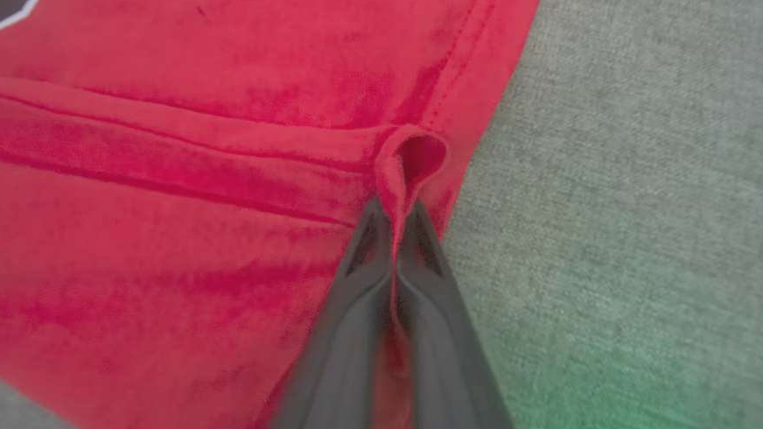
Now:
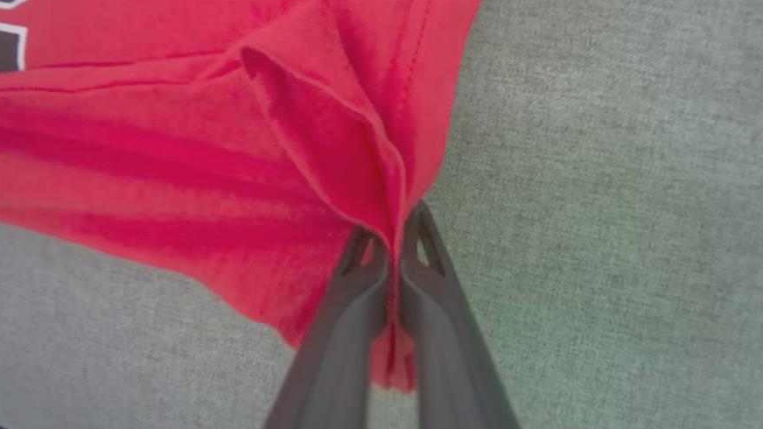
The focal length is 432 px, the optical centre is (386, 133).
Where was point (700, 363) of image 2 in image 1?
out of view
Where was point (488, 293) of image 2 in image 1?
out of view
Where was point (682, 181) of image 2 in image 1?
out of view
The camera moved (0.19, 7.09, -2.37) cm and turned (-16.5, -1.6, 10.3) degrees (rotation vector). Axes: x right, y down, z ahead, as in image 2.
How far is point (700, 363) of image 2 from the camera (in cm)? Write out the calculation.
Match in image 1: out of view, so can't triangulate
Estimated depth ≈ 11.0 cm
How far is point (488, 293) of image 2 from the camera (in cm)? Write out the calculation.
Match in image 1: out of view, so can't triangulate
Estimated depth ≈ 12.1 cm
